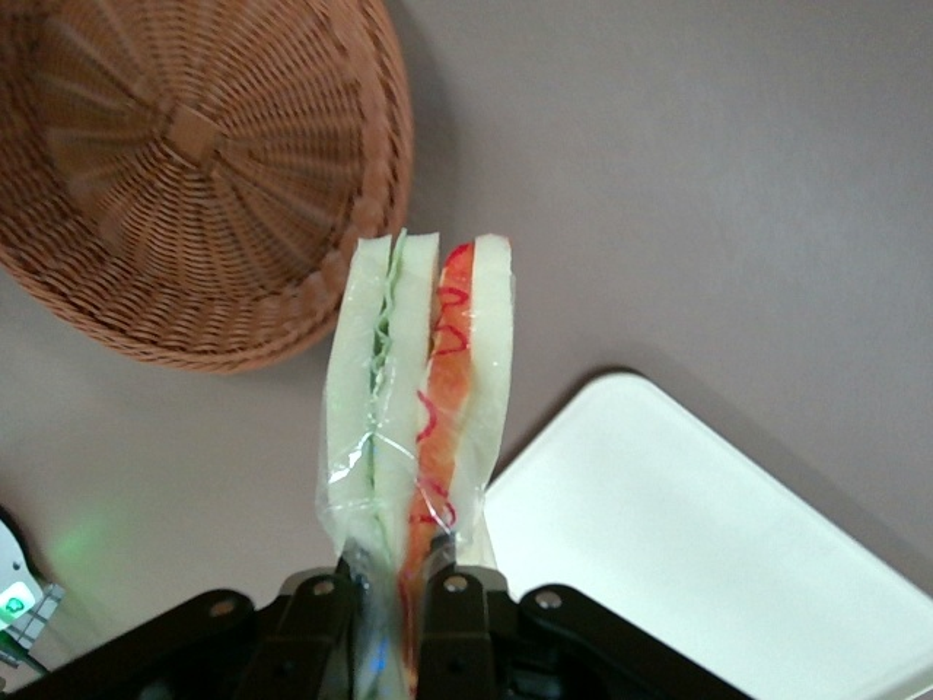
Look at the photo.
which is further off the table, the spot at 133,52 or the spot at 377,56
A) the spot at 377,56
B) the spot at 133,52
A
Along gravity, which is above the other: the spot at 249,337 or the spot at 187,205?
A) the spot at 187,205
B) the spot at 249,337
B
